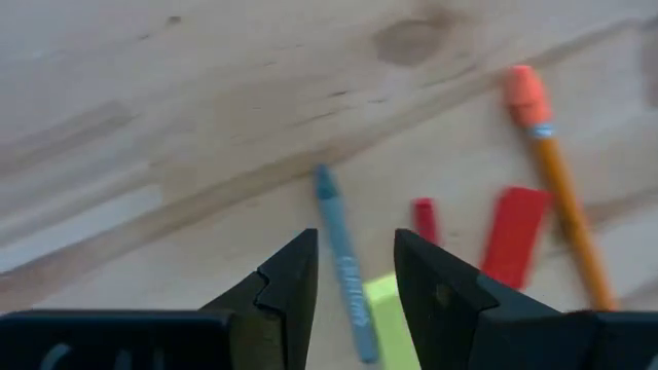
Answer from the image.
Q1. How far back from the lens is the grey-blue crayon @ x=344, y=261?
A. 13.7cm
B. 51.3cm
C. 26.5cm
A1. A. 13.7cm

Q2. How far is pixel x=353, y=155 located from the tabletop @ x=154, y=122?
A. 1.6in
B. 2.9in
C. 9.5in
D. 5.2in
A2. B. 2.9in

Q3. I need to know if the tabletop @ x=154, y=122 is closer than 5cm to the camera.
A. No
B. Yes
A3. A. No

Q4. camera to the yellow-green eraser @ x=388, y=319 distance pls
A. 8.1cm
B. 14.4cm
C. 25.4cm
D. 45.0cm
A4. B. 14.4cm

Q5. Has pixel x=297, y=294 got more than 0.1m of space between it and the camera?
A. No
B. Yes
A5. A. No

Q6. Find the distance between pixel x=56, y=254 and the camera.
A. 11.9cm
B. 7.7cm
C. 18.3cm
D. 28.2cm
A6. A. 11.9cm

